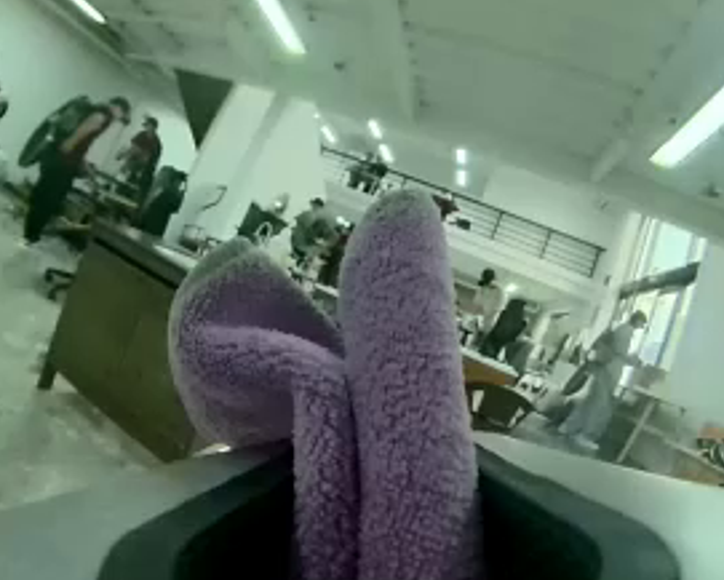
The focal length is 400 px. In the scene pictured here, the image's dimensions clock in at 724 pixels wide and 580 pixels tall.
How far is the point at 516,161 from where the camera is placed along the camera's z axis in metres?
3.81

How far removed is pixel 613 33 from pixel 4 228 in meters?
5.32

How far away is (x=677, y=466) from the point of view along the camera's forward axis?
3083 millimetres

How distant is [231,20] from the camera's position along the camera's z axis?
358.3cm

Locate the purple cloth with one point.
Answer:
(399,487)

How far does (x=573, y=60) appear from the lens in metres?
2.38

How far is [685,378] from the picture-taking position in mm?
3803

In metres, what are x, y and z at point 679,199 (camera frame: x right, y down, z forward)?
(3.154, -0.821, 3.313)

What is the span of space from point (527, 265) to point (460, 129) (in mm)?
2601

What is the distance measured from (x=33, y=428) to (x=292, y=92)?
14.037 ft

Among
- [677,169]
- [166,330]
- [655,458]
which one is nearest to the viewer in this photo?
[166,330]

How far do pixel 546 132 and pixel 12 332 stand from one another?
4.36 metres

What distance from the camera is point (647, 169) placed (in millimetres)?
3179

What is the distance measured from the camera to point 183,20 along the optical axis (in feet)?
13.18

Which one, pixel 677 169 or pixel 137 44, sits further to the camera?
pixel 137 44

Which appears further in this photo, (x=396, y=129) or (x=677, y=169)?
(x=396, y=129)

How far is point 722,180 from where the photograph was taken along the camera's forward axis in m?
2.71

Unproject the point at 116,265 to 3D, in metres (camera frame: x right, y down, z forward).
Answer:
(-0.953, -0.074, 1.439)
